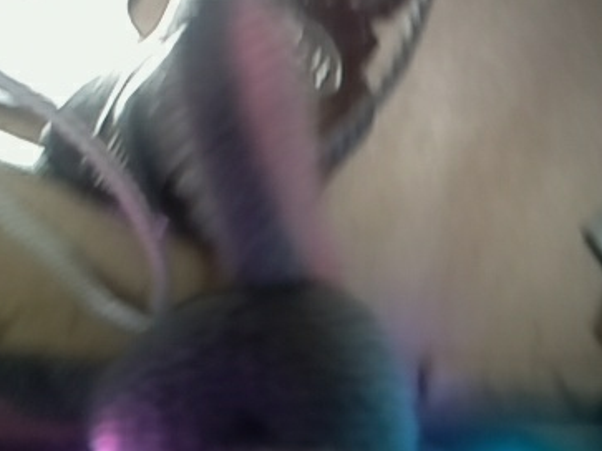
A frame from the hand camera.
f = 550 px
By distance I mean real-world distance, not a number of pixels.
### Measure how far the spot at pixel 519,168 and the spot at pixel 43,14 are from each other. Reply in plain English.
In the real scene, the spot at pixel 519,168 and the spot at pixel 43,14 are separated by 0.067m, point to point.

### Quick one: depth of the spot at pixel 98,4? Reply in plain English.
The spot at pixel 98,4 sits 0.071m from the camera.

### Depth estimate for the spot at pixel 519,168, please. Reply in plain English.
The camera's distance to the spot at pixel 519,168 comes out to 0.079m.

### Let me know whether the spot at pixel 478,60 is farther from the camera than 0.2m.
nope

